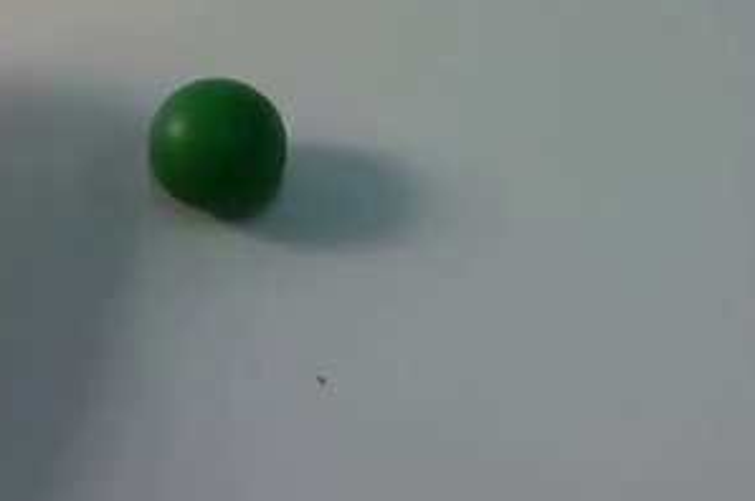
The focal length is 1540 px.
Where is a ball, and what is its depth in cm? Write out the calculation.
Location: (219, 148)
Edge pixels: (153, 118), (281, 171)
Apparent span = √((281 − 153)² + (171 − 118)²) = 139 px
Real span ≈ 4.4 cm
Distance from the camera = focal length × real span / apparent span = 1540 × 4.4 / 139 = 48.7 cm
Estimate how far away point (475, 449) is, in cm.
43.9
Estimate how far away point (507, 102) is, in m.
0.528
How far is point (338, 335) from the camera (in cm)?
46.8
